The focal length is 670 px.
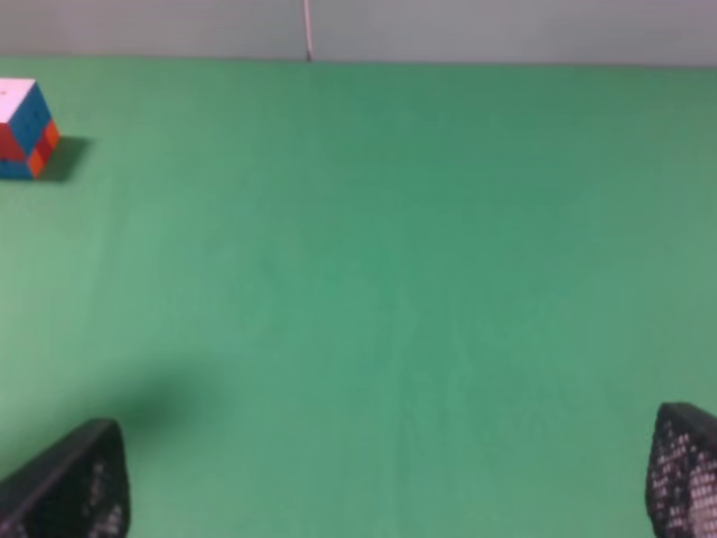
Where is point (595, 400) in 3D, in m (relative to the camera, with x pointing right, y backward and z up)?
(0.139, -0.395, -0.074)

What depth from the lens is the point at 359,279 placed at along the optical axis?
0.464 m

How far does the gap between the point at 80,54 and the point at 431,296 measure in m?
0.434

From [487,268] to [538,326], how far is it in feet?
0.187

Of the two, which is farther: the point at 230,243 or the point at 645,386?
the point at 230,243

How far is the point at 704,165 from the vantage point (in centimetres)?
53.8

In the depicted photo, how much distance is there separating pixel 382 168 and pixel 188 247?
166 millimetres

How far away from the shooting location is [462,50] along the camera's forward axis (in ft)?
2.054

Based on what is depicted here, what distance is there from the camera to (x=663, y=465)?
11.1 cm

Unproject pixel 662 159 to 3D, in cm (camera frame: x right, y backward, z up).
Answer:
(24.5, -54.4, 9.1)

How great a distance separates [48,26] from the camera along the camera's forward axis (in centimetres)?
62.4

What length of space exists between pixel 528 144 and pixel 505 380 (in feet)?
0.780

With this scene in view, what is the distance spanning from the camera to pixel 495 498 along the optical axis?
14.04 inches

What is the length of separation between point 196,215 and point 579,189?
0.962 ft

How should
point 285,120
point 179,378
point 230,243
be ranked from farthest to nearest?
point 285,120
point 230,243
point 179,378

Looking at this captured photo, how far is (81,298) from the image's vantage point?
457 mm

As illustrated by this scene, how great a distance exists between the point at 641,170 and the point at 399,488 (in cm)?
32.9

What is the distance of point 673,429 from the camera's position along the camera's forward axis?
4.26 inches

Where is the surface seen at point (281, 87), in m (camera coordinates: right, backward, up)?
(-0.068, -0.621, 0.170)

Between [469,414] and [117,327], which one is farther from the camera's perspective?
[117,327]

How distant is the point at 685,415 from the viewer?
105mm

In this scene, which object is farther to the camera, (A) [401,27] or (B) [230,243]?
(A) [401,27]

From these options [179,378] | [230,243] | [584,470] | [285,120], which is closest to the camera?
[584,470]
